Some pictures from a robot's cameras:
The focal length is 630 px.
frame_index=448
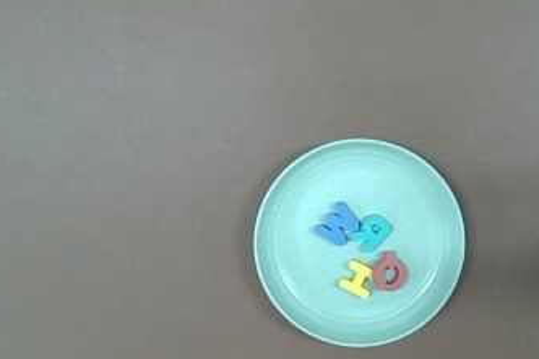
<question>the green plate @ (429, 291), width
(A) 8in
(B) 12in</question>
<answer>A</answer>
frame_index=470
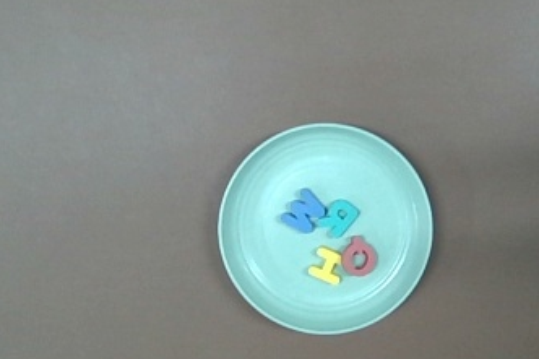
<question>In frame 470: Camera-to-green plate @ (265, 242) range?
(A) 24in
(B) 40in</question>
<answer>A</answer>
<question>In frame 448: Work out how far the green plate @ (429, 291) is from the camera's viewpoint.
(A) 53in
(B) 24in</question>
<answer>B</answer>
